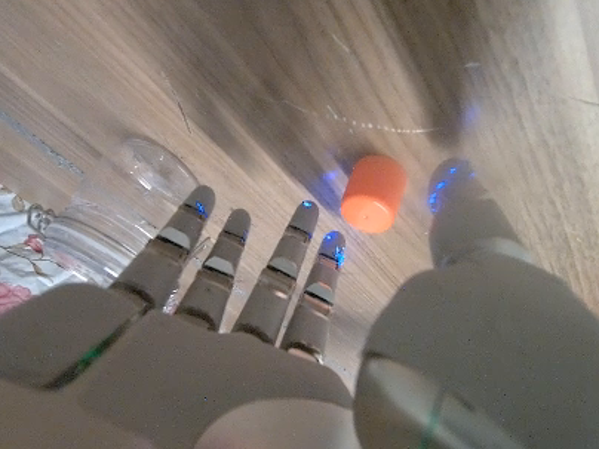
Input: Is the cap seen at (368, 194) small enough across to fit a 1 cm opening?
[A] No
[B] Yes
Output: A
